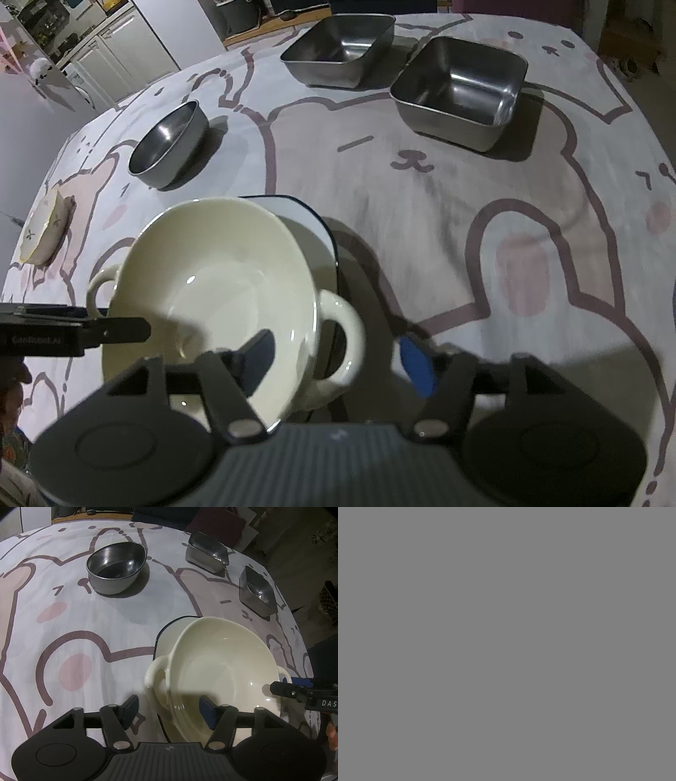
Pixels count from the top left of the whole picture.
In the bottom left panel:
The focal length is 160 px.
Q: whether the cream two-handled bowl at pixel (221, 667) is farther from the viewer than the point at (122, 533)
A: no
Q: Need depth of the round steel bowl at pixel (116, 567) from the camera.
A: 25.3 cm
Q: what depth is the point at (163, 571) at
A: 30.1 cm
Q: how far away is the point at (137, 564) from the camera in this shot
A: 25.3 cm
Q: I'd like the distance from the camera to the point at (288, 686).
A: 15.9 cm
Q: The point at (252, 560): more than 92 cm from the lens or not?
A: no
